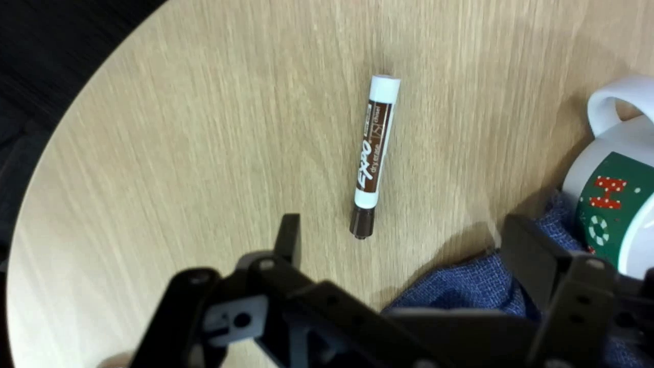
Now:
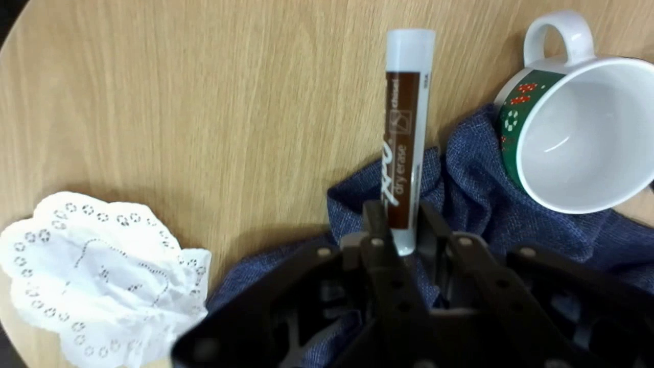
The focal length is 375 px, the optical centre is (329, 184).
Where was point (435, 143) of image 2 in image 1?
[496, 243]
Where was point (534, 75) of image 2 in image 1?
[615, 163]
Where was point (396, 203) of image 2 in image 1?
moved
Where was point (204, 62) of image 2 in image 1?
[209, 215]
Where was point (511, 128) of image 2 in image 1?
[601, 241]
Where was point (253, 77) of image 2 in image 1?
[265, 218]
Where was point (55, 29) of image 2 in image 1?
[54, 220]
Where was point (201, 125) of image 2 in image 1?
hidden
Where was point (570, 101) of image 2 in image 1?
out of view
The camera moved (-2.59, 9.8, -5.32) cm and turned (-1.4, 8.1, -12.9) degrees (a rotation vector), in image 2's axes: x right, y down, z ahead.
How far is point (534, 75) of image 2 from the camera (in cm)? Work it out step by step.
Match in image 1: (615, 163)
Lens distortion: small
Without the rotation = (615, 163) rotated by (1.4, -8.1, 12.9) degrees = (538, 209)
Disparity in y = 209 − 75 = 134 px
Pixels from centre = 209 − 184 = 25 px
Depth = (focal length × move down − pixels from centre × move ahead) ÷ disparity = (375 × 9.8 − 25 × (-5.32)) ÷ 134 = (3675 − (-133)) ÷ 134 = 3808 ÷ 134 = 28.4 cm
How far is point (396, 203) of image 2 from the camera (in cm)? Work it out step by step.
Match in image 1: it moved, so can't triangulate
Depth ≈ 15.0 cm
